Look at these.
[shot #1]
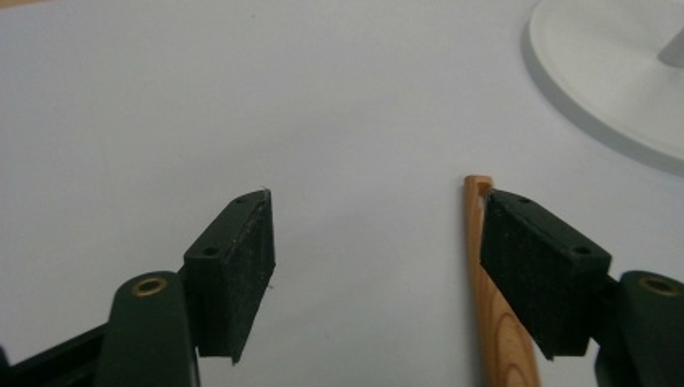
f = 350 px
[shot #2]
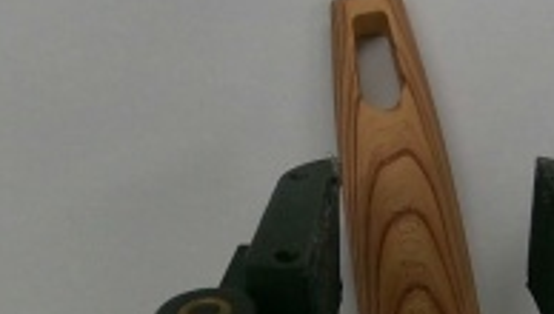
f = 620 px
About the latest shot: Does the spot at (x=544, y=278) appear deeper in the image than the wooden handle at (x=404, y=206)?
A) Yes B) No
B) No
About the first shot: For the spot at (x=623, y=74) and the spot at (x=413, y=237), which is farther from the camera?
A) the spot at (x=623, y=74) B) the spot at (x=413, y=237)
A) the spot at (x=623, y=74)
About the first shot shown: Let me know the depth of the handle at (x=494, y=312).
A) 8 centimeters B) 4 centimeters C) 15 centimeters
C) 15 centimeters
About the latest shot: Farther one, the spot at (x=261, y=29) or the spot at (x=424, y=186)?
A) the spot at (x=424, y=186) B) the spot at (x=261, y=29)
B) the spot at (x=261, y=29)
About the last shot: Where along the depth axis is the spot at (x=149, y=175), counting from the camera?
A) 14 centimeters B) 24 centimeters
A) 14 centimeters
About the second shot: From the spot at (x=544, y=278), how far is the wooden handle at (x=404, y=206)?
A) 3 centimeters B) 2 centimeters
A) 3 centimeters
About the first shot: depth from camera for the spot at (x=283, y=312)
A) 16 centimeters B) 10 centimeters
A) 16 centimeters
